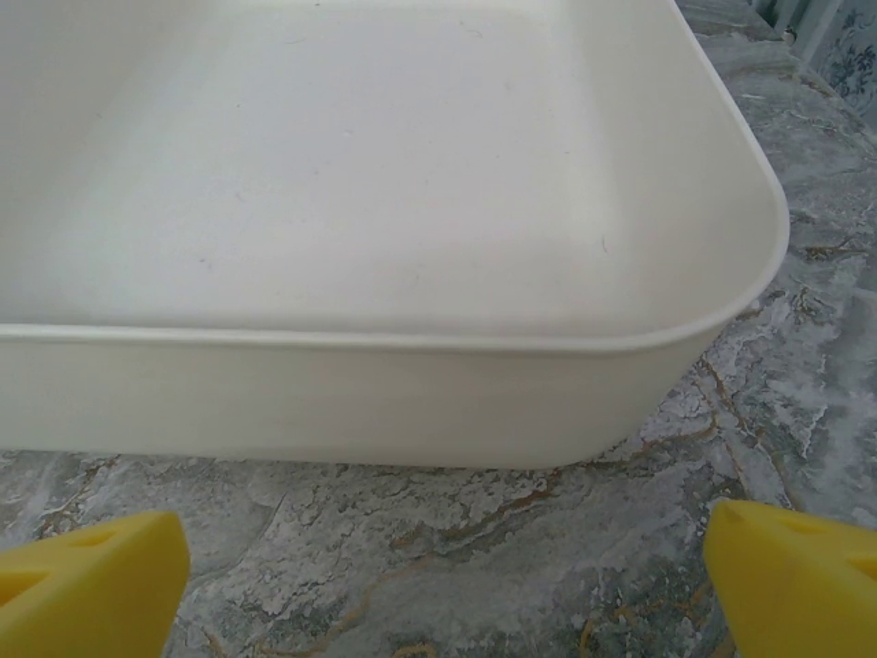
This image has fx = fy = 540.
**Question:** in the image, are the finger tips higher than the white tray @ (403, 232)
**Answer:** no

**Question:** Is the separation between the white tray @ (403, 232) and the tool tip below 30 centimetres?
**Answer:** yes

